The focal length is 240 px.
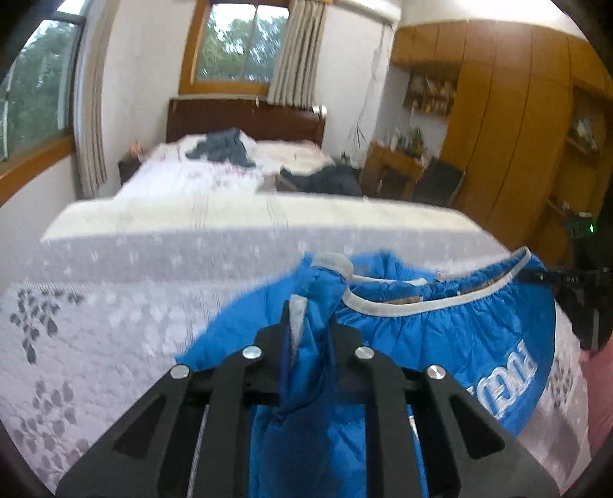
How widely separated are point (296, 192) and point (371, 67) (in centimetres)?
271.6

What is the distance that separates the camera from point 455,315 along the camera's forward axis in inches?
9.08

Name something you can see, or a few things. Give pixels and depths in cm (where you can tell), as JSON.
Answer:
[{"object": "crumpled grey-blue garment", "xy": [222, 147], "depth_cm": 187.9}, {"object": "dark wooden headboard", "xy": [245, 119], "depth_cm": 225.6}, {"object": "pale lilac floral quilt", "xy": [115, 306], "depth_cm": 25.2}, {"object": "yellow-brown wooden wardrobe", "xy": [517, 126]}]

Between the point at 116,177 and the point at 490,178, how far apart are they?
3512 mm

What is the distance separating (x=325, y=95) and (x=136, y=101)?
2.266 meters

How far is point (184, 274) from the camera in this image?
1.118 ft

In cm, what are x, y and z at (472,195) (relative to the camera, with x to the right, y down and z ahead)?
(139.4, -49.0, 161.6)

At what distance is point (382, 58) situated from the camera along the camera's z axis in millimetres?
2236

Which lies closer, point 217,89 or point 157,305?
point 157,305

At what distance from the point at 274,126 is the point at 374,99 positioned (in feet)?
4.668

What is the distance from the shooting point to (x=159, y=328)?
254 millimetres

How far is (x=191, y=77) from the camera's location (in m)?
1.873

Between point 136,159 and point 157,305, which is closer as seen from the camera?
point 157,305

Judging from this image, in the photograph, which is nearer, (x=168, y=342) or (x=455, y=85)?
(x=168, y=342)

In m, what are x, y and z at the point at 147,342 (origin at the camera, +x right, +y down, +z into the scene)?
(-0.203, 0.113, 0.231)

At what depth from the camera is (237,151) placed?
6.353ft

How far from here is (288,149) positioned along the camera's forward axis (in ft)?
7.397

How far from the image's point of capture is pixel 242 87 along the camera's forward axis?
6.966 feet
